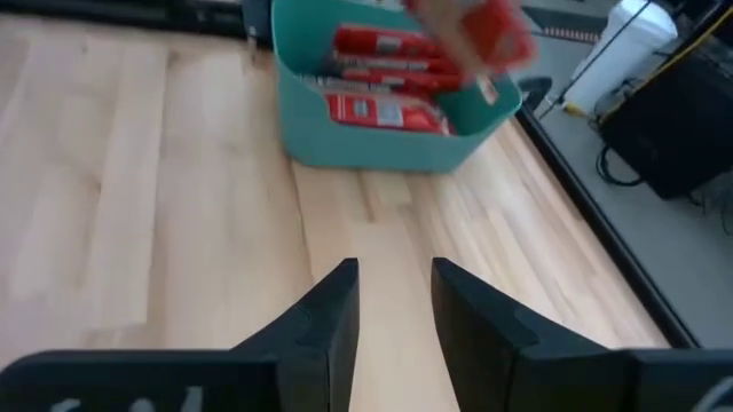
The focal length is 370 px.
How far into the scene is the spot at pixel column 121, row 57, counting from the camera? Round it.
The scene depth at the spot at pixel column 121, row 57 is 0.45 metres.
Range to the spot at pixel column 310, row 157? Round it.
The spot at pixel column 310, row 157 appears at a camera distance of 0.41 metres.
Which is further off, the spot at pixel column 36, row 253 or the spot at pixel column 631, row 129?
Between the spot at pixel column 36, row 253 and the spot at pixel column 631, row 129, the one lying at greater depth is the spot at pixel column 631, row 129.
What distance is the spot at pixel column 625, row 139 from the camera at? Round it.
Relative to the camera, the spot at pixel column 625, row 139 sits at a depth of 2.08 metres.
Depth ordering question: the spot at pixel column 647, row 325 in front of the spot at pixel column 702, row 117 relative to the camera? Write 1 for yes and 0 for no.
1
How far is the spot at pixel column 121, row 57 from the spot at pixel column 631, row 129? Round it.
The distance from the spot at pixel column 121, row 57 to the spot at pixel column 631, row 129 is 2.41 metres.
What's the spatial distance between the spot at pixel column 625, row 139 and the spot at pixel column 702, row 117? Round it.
As the crow flies, the spot at pixel column 625, row 139 to the spot at pixel column 702, row 117 is 0.34 metres.
